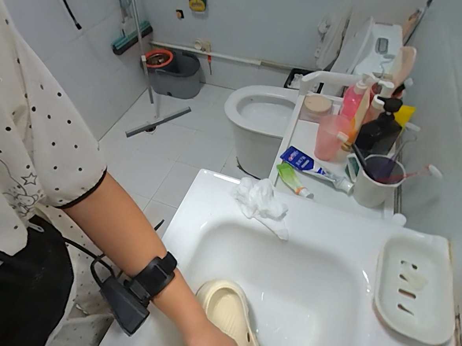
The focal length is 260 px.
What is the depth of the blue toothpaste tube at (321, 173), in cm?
67.9
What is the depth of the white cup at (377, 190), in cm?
60.4
